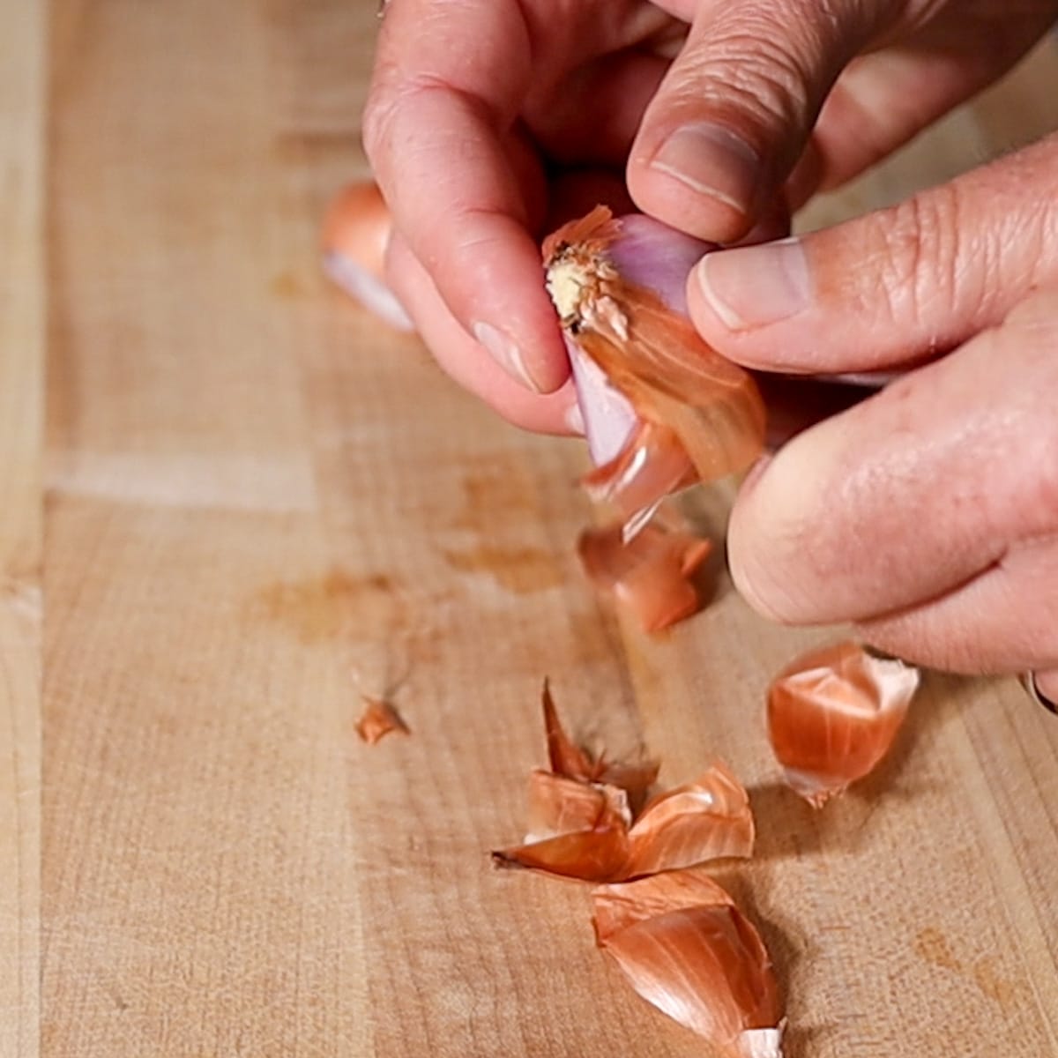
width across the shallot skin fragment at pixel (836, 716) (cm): 2.1
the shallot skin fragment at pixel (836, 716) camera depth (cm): 39.6
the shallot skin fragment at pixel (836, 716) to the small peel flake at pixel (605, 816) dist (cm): 4.1
